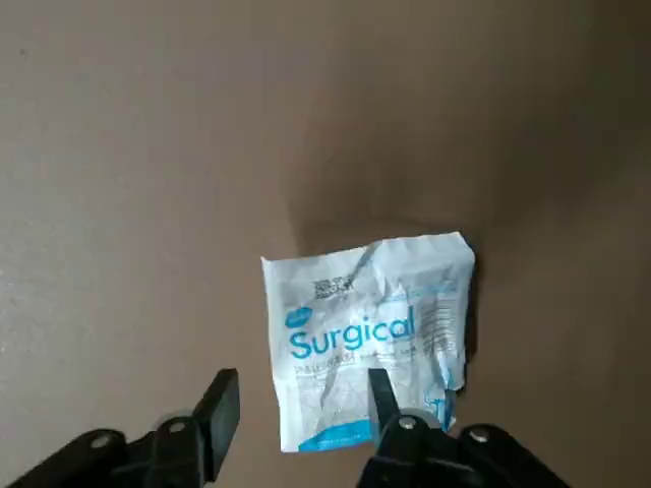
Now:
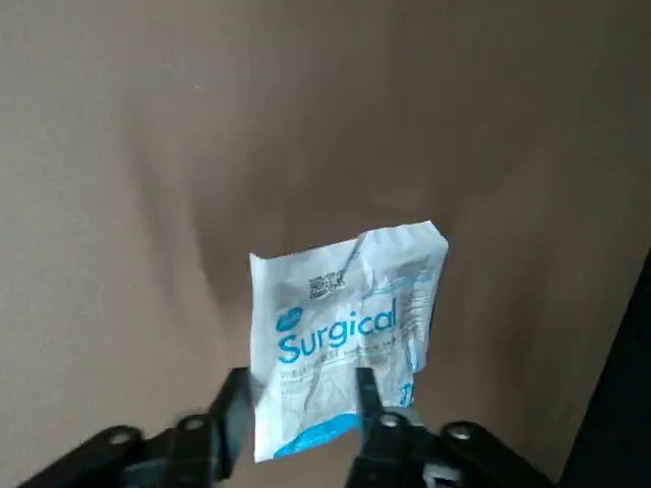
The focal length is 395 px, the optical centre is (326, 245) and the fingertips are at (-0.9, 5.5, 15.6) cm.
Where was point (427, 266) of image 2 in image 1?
[451, 277]
